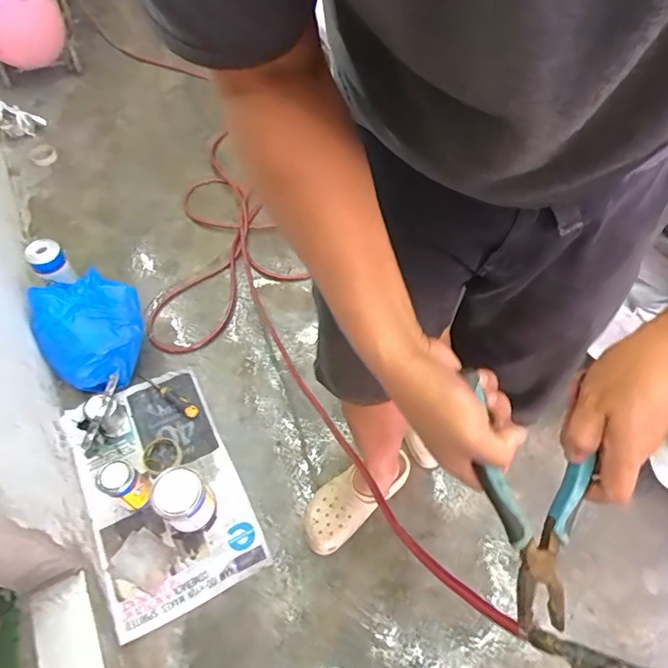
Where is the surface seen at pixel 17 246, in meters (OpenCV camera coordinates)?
(-1.083, -0.301, 1.707)

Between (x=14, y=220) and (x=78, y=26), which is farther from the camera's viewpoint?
(x=78, y=26)

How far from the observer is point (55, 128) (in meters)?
1.899

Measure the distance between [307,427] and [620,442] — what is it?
935 millimetres

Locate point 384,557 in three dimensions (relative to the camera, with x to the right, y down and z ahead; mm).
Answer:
(106, 472, 1053)

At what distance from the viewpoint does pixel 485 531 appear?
1.097 metres

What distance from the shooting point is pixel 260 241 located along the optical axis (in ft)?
5.026

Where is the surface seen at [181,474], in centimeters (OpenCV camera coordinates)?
(-31.4, 29.1, 103.0)

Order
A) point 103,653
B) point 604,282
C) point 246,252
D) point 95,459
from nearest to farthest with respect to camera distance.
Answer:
point 604,282 < point 103,653 < point 95,459 < point 246,252

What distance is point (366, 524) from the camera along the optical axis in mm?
1084

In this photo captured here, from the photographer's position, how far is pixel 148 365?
4.259 ft

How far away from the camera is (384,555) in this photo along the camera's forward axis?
1055mm

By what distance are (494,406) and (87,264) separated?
138.7cm

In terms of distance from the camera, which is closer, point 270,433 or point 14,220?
point 270,433

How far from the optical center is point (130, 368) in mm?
1264

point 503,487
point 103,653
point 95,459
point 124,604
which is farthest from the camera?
point 95,459

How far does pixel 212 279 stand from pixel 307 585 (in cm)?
88.4

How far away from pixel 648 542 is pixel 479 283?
893mm

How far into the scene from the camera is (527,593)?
36.3 cm

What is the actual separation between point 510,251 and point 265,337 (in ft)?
3.077

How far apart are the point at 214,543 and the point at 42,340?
61.2 centimetres

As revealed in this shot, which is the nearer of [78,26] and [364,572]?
[364,572]

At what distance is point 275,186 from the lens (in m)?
0.358
